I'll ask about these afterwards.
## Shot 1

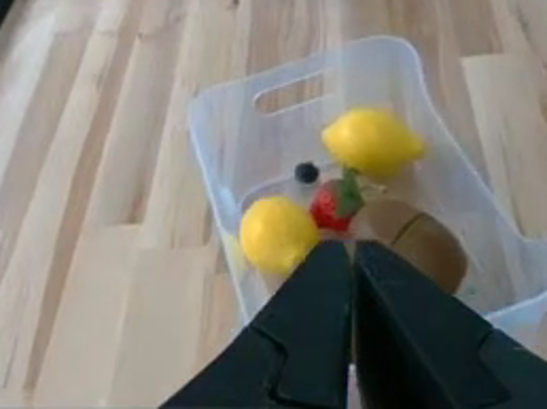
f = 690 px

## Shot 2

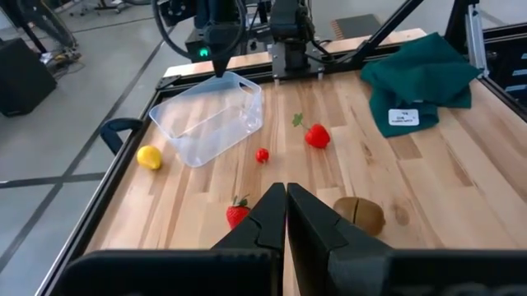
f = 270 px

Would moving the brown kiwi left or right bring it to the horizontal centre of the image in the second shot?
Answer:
left
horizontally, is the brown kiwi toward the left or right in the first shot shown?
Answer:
right
